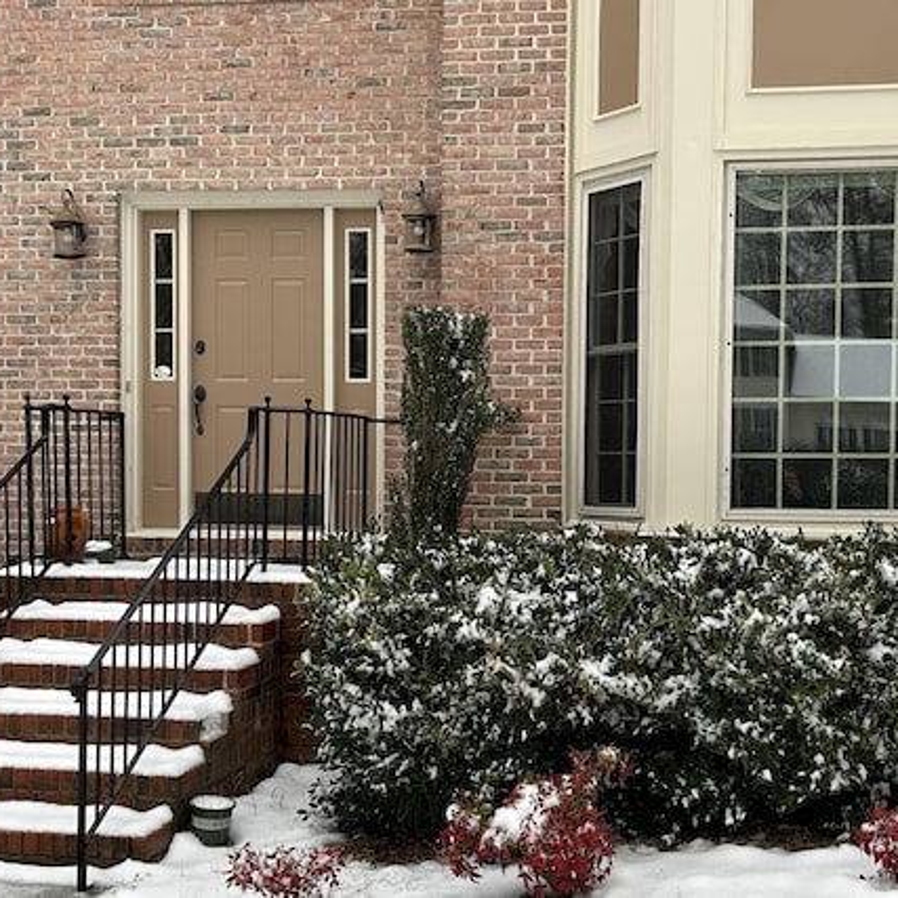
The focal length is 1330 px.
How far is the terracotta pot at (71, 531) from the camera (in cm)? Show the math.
Endpoints: (69, 506), (69, 563)
Actual size ≈ 31.8 cm
Size in the image = 563 − 506 = 57 px
Distance = focal length × actual size ÷ size in the image = 1330 × 31.8 ÷ 57 = 742.0 cm
